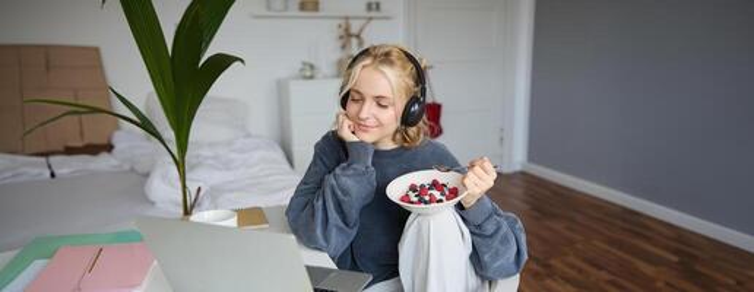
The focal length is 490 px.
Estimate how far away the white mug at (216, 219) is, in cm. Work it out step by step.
Opposite edges: (190, 215), (237, 222)
Physical span ≈ 11.0 cm
Span in pixels = sqrt((237 - 190)^2 + (222 - 215)^2) = 48 px
Distance = focal length * physical span / span in pixels = 490 * 11.0 / 48 = 112.3 cm
